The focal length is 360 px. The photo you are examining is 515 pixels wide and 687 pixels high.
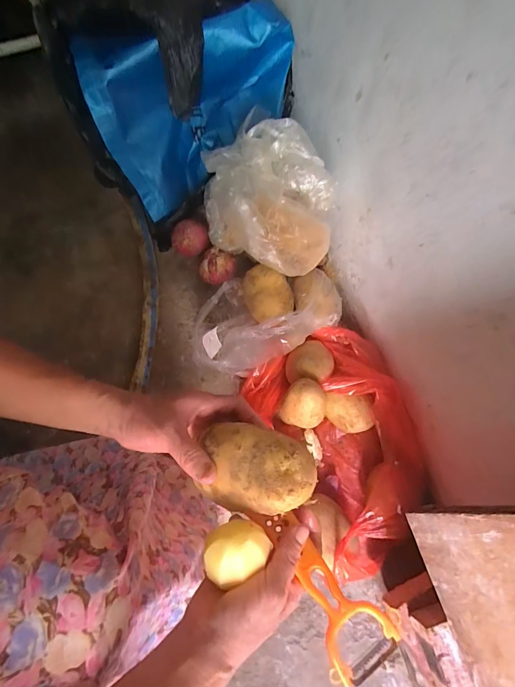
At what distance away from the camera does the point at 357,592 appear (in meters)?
0.595

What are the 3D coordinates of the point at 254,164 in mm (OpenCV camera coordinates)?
(-9, -275, 561)

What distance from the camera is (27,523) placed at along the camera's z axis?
29.9 centimetres

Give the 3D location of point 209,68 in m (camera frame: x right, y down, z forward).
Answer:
(-0.089, -0.485, 0.640)

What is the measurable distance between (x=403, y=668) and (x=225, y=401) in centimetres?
55.3

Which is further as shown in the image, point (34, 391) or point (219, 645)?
point (34, 391)

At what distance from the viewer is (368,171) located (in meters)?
0.578

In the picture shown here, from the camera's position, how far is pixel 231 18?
59.3 cm

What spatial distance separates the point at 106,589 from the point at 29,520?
0.093 metres

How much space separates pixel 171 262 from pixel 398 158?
1.473ft

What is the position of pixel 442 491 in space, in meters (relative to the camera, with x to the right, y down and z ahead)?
(0.275, 0.224, 0.569)

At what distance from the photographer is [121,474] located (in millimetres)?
510

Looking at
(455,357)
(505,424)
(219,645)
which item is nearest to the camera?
(219,645)

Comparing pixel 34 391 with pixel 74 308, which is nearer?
pixel 34 391

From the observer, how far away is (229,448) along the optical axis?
12.25 inches

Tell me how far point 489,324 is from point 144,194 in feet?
2.010

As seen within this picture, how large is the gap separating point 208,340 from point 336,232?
0.327m

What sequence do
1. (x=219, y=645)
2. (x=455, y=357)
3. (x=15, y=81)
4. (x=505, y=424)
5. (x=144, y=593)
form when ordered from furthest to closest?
(x=15, y=81)
(x=455, y=357)
(x=505, y=424)
(x=144, y=593)
(x=219, y=645)

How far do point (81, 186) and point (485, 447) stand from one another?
0.846 meters

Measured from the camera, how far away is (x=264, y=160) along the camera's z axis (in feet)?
1.824

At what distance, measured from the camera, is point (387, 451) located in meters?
0.590

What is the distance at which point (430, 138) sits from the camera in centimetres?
44.9

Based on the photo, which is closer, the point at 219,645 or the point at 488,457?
the point at 219,645
